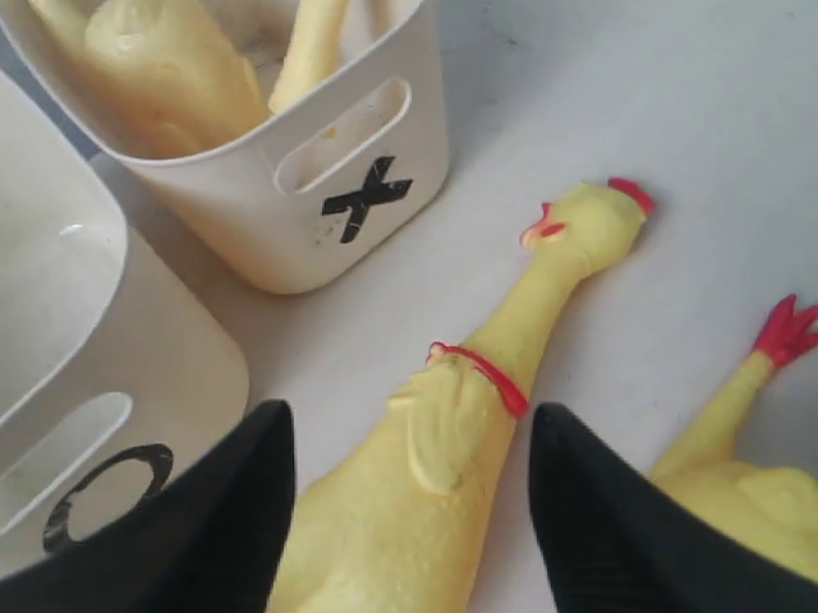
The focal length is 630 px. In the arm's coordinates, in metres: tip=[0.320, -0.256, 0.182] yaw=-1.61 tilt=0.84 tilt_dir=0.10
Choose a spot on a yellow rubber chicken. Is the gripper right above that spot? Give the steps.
Yellow rubber chicken: at (764, 507)
Going straight down, the gripper lands at: (462, 519)
Offset right in the image ~ 0.102 m
Offset up in the image ~ 0.003 m
Image right, in the arm's axes = (cos(yaw), sin(yaw)) = (cos(-1.61), sin(-1.61)) = (-0.039, -0.999)
Image up, in the arm's axes = (-sin(yaw), cos(yaw)) = (0.999, -0.039)
Move = offset right * image right + offset up * image up = 0.102 * (-0.039, -0.999) + 0.003 * (0.999, -0.039) = (-0.001, -0.102) m
Target = tip + move = (0.320, -0.256) + (-0.001, -0.102) = (0.319, -0.358) m
Length of the move = sqrt((-0.001)**2 + (-0.102)**2) = 0.102 m
Lined up (within 0.02 m)? 0.102 >= 0.02, so no
